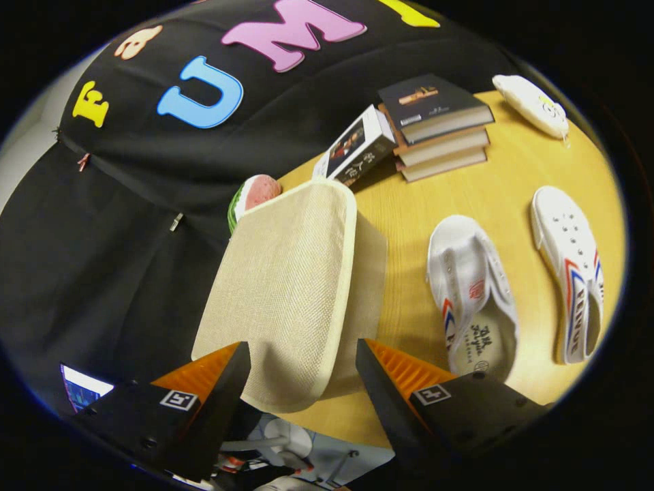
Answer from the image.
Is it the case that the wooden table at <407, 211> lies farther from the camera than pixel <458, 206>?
yes
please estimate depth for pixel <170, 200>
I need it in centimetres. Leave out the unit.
86.3
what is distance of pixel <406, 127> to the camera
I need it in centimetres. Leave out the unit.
28.4
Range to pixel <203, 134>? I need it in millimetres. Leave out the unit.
638
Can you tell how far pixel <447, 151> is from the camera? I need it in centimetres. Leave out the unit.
30.1
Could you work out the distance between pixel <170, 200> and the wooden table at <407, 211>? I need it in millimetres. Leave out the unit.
1028
